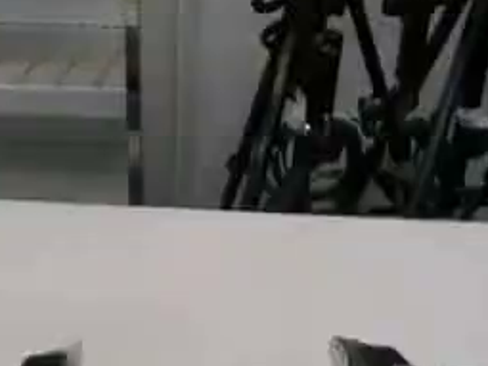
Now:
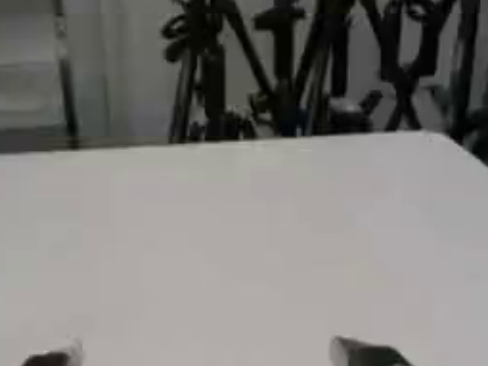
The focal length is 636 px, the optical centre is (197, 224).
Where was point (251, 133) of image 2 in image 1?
[356, 147]
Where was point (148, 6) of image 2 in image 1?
out of view
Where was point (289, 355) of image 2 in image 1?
out of view
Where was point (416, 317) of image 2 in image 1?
out of view
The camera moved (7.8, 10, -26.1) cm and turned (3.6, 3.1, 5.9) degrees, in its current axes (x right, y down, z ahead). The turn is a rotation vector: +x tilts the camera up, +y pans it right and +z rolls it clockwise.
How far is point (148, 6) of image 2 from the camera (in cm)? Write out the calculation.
In image 1: out of view, so can't triangulate
Depth by eye ≈ 157.1 cm
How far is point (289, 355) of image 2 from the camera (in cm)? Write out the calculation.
In image 1: out of view, so can't triangulate
Depth by eye ≈ 35.4 cm
